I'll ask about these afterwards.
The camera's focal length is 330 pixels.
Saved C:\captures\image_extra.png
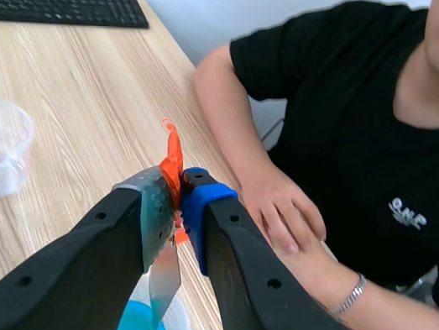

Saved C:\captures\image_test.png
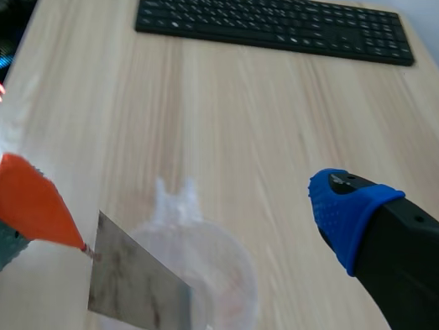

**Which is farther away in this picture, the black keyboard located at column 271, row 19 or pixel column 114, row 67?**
black keyboard located at column 271, row 19

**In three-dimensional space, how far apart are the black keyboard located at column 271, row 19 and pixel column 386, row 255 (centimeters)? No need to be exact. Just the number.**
47

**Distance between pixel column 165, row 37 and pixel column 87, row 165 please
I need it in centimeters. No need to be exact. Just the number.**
22

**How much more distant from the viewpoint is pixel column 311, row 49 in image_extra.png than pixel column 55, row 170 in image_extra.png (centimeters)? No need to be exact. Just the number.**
10

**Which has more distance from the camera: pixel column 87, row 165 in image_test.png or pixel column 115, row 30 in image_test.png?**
pixel column 115, row 30 in image_test.png

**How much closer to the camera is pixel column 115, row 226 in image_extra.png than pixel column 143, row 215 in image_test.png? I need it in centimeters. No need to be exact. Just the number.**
22

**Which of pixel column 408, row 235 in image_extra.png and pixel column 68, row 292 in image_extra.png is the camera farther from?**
pixel column 408, row 235 in image_extra.png

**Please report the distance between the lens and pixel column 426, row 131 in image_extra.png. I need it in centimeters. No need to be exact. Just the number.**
45

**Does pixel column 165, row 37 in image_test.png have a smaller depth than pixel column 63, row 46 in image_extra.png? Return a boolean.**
True

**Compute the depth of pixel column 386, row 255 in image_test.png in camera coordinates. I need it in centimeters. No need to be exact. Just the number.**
8

